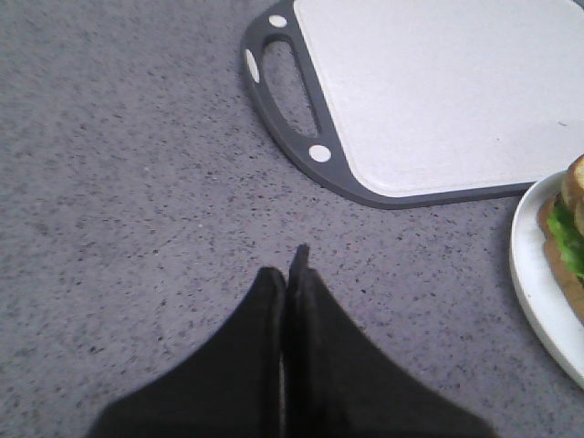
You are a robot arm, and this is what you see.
Work out how far the spot at pixel (121, 152) is from the spot at pixel (188, 376). (in cm) Roughly is fine.
26 cm
need distance the spot at pixel (482, 117) to the spot at pixel (428, 218)
(in cm) Roughly is fine.
12 cm
Tell me how far into the scene the spot at pixel (123, 204) sits, measured from the camera. (in cm) Roughly is fine.
28 cm
